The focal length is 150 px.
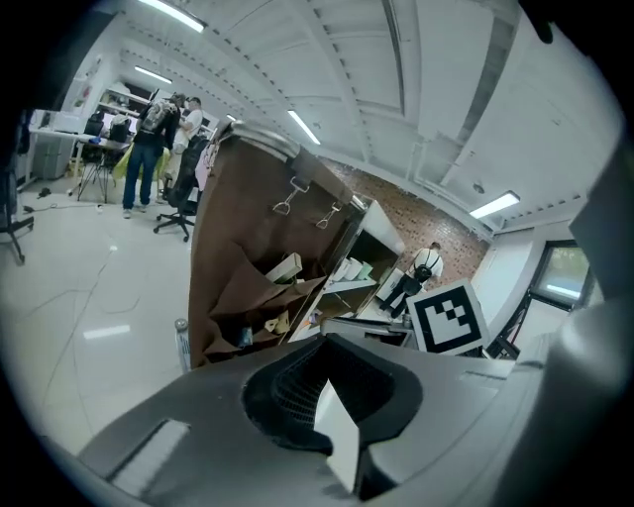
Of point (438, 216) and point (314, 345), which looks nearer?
point (314, 345)

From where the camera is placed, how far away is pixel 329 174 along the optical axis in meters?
0.225

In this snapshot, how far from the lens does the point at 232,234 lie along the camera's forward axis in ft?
0.680

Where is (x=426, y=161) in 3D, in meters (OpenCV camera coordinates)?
(1.905, -1.667, 2.065)

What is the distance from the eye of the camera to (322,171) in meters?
0.212

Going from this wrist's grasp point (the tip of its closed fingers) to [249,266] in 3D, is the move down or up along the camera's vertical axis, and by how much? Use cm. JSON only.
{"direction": "up", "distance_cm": 3.7}

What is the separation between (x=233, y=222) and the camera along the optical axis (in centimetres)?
20.1

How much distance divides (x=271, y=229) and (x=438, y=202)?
12.079 ft

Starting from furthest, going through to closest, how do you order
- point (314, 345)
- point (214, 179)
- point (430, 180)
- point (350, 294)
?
point (430, 180), point (350, 294), point (214, 179), point (314, 345)

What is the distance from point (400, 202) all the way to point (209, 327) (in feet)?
11.716

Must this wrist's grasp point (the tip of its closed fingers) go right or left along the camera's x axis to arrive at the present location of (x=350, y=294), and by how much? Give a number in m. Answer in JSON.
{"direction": "right", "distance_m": 0.231}

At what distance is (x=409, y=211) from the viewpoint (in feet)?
9.364

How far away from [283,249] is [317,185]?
0.443 ft

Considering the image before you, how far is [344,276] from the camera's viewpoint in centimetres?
68.0

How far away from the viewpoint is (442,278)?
2.617 metres

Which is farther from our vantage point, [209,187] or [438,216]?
[438,216]

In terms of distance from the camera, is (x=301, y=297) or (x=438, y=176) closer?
(x=301, y=297)

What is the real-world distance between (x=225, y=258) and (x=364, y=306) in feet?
3.426

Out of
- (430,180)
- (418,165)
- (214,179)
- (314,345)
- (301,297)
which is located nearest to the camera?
(314,345)

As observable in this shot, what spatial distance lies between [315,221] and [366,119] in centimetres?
297.9

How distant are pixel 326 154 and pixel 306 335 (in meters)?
4.164

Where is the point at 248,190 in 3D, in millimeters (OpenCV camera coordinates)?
(-99, -91, 188)

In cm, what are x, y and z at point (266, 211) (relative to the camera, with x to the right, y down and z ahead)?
(-7.9, -6.7, 21.4)

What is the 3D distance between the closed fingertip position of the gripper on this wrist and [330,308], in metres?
0.889

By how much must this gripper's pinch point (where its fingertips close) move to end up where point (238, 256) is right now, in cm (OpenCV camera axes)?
(-13.2, -5.1, 10.4)

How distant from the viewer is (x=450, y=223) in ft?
8.427

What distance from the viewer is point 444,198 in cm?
251.4
